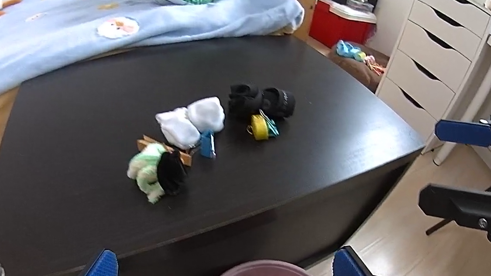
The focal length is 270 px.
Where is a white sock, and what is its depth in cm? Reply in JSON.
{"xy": [206, 113], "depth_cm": 26.8}
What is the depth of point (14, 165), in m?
0.247
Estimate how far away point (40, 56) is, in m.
0.374
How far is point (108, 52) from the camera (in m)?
0.427
